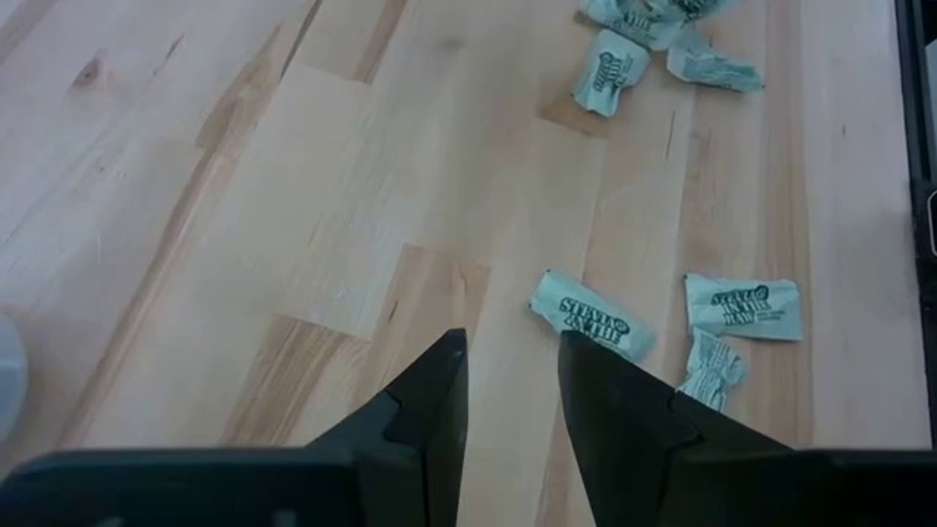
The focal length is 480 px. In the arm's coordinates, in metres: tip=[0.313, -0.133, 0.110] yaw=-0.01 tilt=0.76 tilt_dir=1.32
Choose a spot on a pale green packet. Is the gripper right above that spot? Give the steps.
Pale green packet: pixel (620, 59)
Spot straight below the gripper: (444, 400)
Gap right in the picture ≈ 0.095 m
Gap up in the picture ≈ 0.193 m
Picture right, in the arm's axes = (cos(yaw), sin(yaw)) = (cos(-0.01), sin(-0.01)) = (1.000, -0.010)
Picture up, in the arm's axes = (-sin(yaw), cos(yaw)) = (0.010, 1.000)
Move = gap right × picture right + gap up × picture up = 0.095 × (1.000, -0.010) + 0.193 × (0.010, 1.000) = (0.097, 0.192) m
New position = tip + move = (0.313, -0.133) + (0.097, 0.192) = (0.410, 0.059) m
Length of the move = √(0.097² + 0.192²) = 0.215 m
Lined up (within 0.02 m)? 0.215 ≥ 0.02, so no
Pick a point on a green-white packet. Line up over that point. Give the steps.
Green-white packet: pixel (567, 302)
Spot straight below the gripper: (444, 400)
Gap right in the picture ≈ 0.055 m
Gap up in the picture ≈ 0.046 m
Picture right, in the arm's axes = (cos(yaw), sin(yaw)) = (cos(-0.01), sin(-0.01)) = (1.000, -0.010)
Picture up, in the arm's axes = (-sin(yaw), cos(yaw)) = (0.010, 1.000)
Move = gap right × picture right + gap up × picture up = 0.055 × (1.000, -0.010) + 0.046 × (0.010, 1.000) = (0.055, 0.045) m
New position = tip + move = (0.313, -0.133) + (0.055, 0.045) = (0.368, -0.088) m
Length of the move = √(0.055² + 0.045²) = 0.071 m
Lined up to begin with (within 0.02 m)? 0.071 ≥ 0.02, so no
